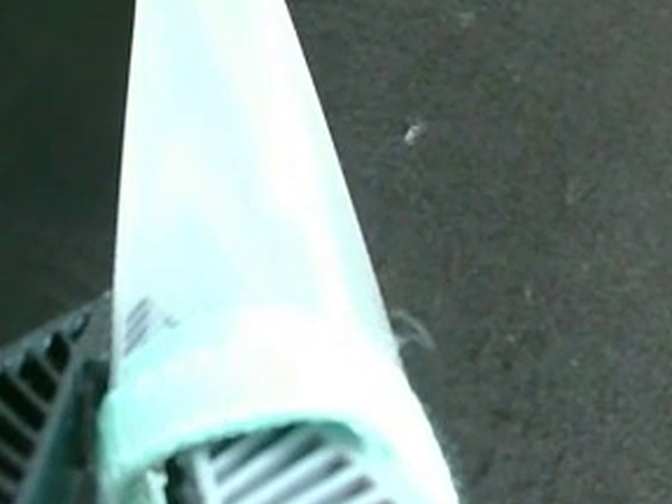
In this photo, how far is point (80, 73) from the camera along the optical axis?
283 mm

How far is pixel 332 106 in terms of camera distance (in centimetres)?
31.2

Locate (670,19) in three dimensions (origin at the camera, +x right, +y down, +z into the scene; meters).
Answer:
(0.106, -0.075, 0.353)

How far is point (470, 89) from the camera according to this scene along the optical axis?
0.329 meters

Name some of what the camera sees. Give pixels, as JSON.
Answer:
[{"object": "pouch", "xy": [234, 157]}]

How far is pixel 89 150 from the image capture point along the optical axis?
0.284 m

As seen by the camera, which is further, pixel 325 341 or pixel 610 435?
pixel 610 435

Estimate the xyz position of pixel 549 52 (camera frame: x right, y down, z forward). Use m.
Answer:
(0.066, -0.062, 0.339)

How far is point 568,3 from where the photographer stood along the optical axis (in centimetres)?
34.0

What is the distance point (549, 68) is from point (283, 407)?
0.250m

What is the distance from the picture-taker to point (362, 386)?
11.4 centimetres

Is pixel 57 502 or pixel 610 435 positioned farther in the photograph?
pixel 610 435

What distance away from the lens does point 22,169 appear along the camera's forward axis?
0.279m

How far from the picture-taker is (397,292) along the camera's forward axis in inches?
12.59

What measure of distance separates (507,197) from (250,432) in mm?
234

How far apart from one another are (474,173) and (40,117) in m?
0.133

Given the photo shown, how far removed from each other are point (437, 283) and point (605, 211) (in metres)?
0.062
